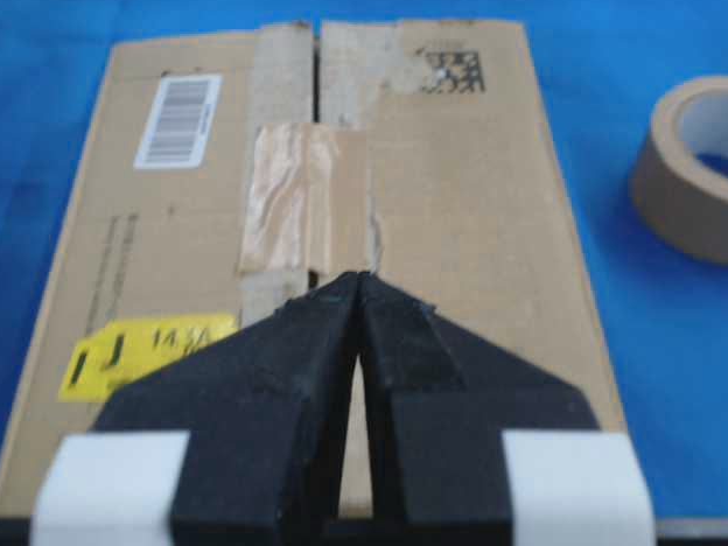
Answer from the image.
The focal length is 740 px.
Point to a tape roll.

[693, 167]

